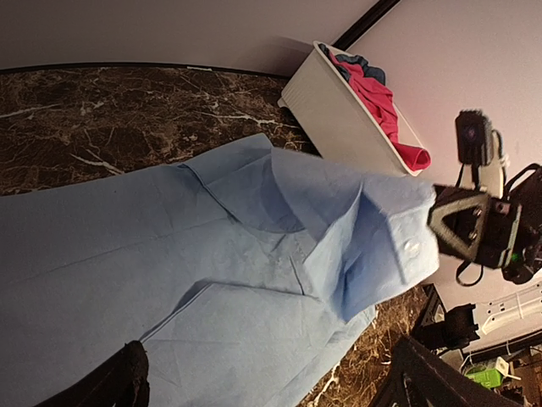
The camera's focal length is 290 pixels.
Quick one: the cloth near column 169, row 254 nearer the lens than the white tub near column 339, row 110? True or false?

true

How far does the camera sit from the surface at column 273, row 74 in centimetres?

approximately 71.9 centimetres

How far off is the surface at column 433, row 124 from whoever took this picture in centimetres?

approximately 65.0 centimetres

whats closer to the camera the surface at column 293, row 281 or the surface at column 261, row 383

the surface at column 261, row 383

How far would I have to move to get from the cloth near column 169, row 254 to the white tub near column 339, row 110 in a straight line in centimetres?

approximately 41.2 centimetres

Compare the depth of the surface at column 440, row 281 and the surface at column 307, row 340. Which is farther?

the surface at column 440, row 281

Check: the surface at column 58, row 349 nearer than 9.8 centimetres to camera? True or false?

false

